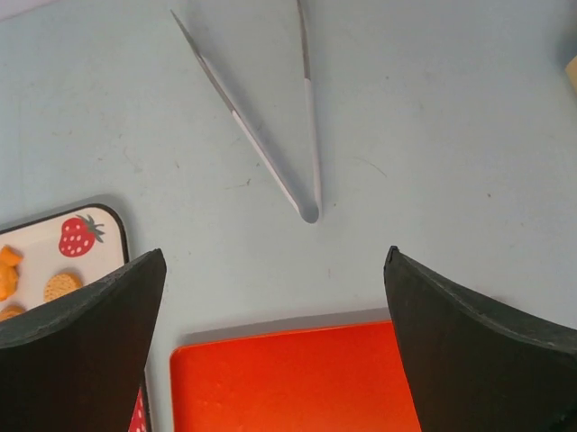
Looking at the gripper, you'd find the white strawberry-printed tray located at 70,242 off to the left in this shot.
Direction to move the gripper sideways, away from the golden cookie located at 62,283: right.
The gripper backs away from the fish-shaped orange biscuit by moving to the right.
